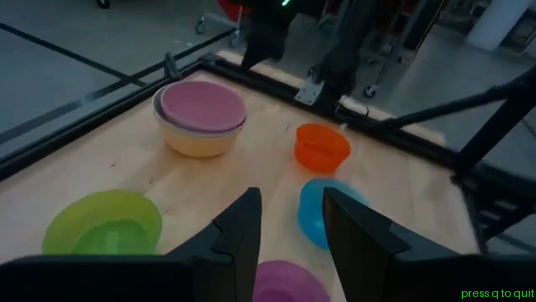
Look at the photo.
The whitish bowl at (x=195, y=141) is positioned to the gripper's left.
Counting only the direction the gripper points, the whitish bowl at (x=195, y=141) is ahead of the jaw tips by 0.335 m.
